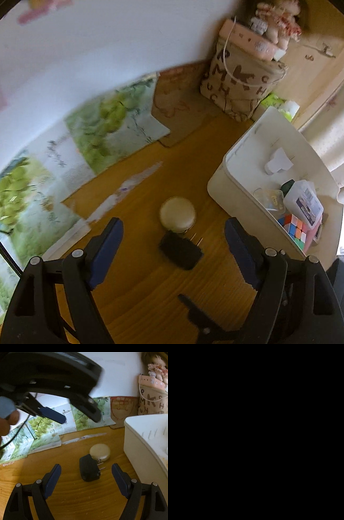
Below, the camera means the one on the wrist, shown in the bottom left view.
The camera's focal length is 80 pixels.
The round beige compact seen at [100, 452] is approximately 51 mm in width.
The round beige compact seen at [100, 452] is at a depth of 187 mm.
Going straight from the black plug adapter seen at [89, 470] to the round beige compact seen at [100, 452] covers 57 mm.
